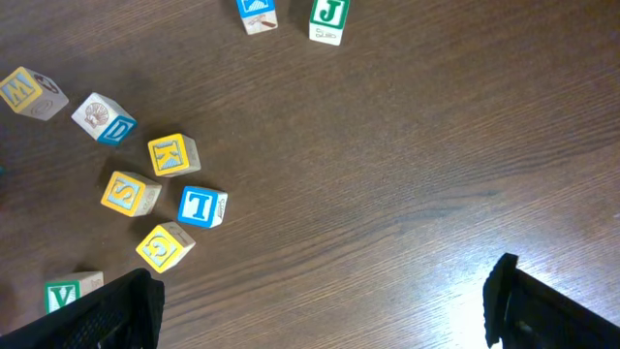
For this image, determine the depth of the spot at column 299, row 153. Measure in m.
0.297
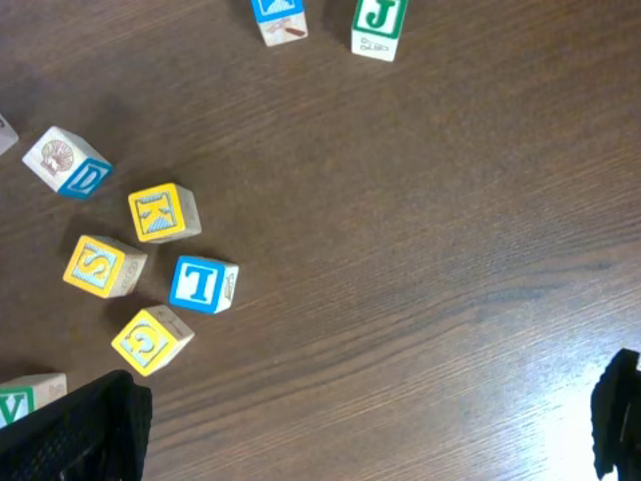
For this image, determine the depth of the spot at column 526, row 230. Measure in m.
0.286
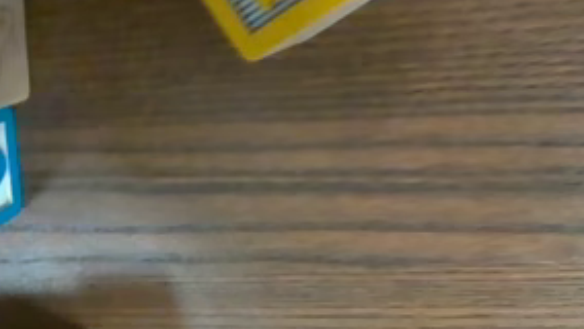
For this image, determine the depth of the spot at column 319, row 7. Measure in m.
0.114
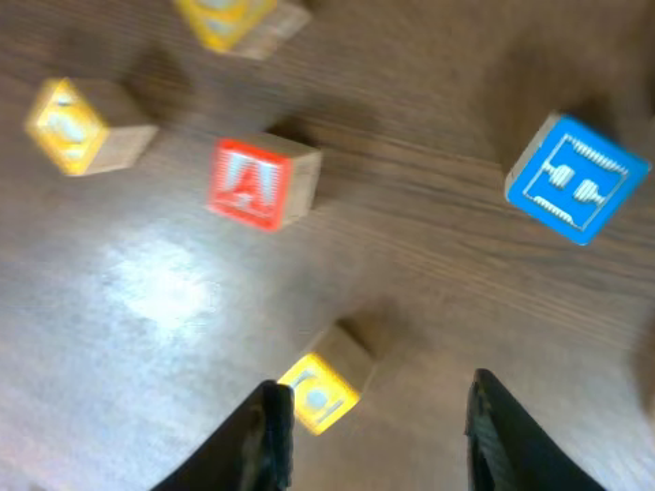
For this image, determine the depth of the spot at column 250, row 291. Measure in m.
0.227
